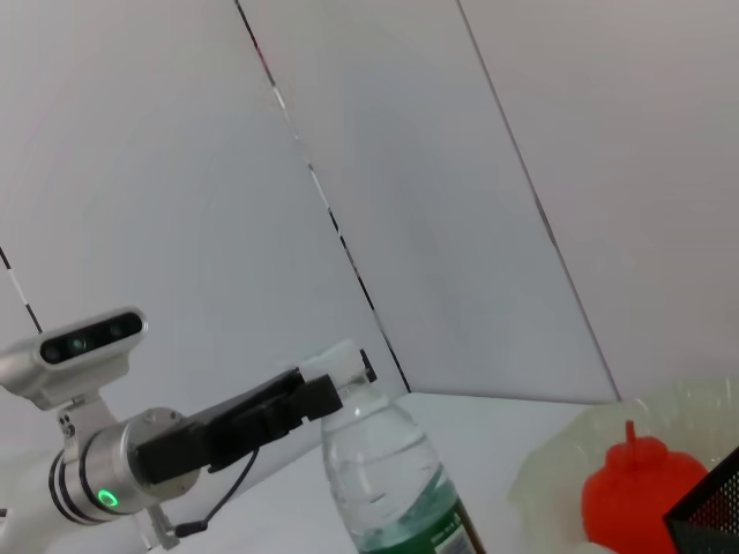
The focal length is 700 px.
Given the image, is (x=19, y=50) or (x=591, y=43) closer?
(x=591, y=43)

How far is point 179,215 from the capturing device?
35.90 inches

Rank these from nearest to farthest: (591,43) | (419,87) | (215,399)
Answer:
(591,43)
(419,87)
(215,399)

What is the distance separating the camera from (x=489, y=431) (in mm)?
764

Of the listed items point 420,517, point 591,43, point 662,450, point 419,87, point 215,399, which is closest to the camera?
point 420,517

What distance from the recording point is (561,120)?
608 millimetres

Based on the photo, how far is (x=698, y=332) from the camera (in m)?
0.585

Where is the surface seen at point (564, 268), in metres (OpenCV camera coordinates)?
(0.182, -0.010, 0.683)

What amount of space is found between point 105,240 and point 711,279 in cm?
67.6

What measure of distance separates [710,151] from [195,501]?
0.717 meters

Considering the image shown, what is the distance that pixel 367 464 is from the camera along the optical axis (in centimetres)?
33.0

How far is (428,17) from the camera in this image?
2.260 feet

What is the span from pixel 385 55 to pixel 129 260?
0.402 metres

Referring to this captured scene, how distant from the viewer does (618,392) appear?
69.4 cm

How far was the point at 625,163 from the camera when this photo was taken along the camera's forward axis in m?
0.574

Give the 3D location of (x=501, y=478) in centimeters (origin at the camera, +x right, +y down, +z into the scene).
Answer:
(11.4, 18.3, 64.2)

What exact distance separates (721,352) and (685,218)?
4.60 inches

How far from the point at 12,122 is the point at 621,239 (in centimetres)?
69.3

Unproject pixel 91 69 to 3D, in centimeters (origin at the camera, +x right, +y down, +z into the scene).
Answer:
(-35.4, -25.9, 87.5)

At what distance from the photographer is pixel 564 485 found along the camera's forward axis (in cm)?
48.9

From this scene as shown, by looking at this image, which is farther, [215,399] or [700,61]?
[215,399]

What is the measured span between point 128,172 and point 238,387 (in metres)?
0.310

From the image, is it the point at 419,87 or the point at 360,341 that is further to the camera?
the point at 360,341
